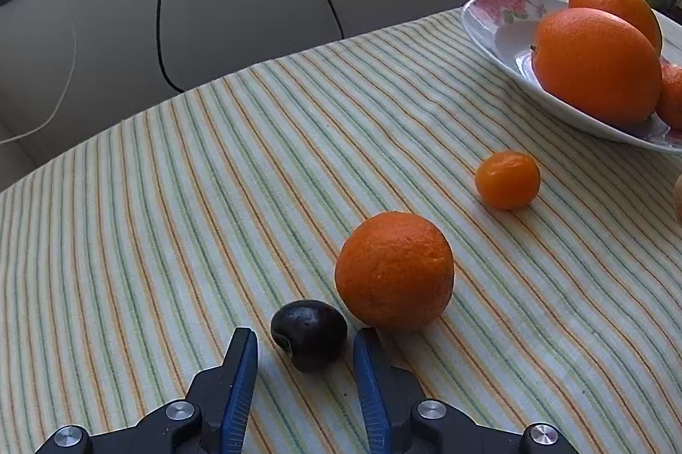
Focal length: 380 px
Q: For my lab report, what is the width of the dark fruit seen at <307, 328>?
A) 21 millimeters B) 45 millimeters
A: A
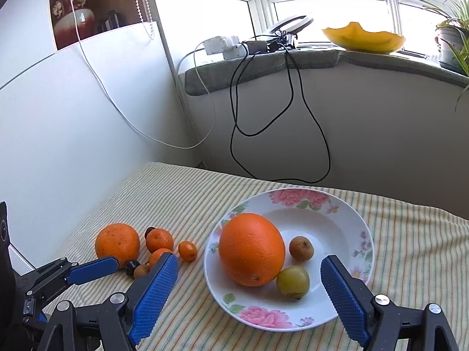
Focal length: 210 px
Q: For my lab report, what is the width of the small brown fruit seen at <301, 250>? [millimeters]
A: 25 millimeters
